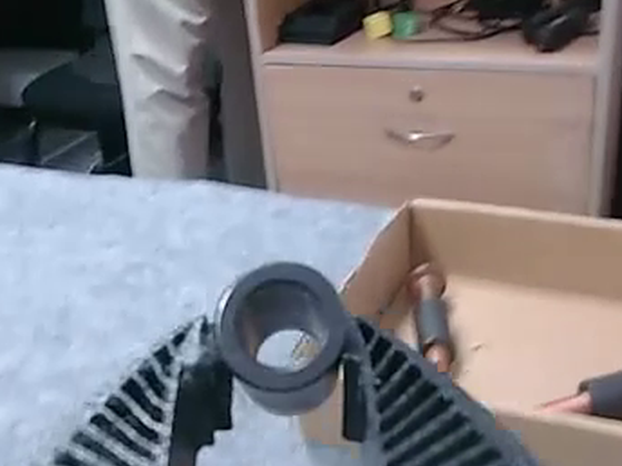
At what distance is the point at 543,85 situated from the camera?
1.091m

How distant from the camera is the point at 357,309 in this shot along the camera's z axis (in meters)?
0.381

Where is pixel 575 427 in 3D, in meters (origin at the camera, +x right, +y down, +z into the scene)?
(0.091, 0.067, 0.279)

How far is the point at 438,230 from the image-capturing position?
0.436 metres

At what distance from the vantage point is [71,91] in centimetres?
173.8

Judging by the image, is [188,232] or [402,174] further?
[402,174]

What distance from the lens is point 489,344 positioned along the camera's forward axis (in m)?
0.381

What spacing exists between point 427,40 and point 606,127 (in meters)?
0.291

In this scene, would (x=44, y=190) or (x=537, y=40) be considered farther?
(x=537, y=40)

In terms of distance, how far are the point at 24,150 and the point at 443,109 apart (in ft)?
4.037

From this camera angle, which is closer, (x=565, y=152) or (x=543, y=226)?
(x=543, y=226)

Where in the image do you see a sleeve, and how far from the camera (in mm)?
[279, 320], 127 mm

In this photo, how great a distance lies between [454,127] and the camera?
1163mm

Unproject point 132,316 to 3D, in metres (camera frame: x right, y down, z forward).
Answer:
(-0.091, 0.043, 0.426)

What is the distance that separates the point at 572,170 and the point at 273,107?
45.0cm

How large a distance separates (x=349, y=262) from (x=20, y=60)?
1891mm

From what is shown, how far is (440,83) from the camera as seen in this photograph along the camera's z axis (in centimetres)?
114.1

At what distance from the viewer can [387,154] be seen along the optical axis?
4.015ft
